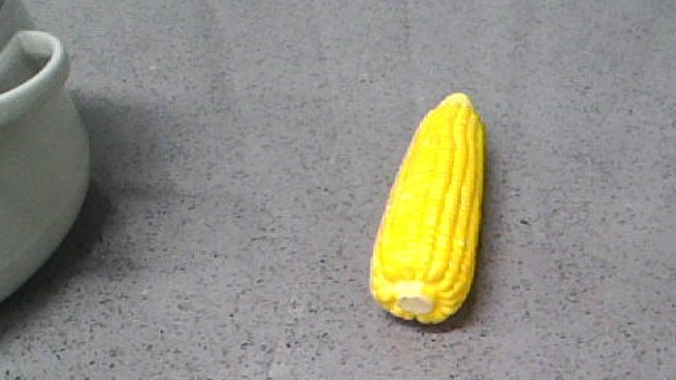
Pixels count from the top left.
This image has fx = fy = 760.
If you ran np.fliplr on the photo, which side would the pot at column 8, row 132 appear on, right or left? right
Which half of the photo, right or left, would you crop off to keep the part of the pot at column 8, row 132? right
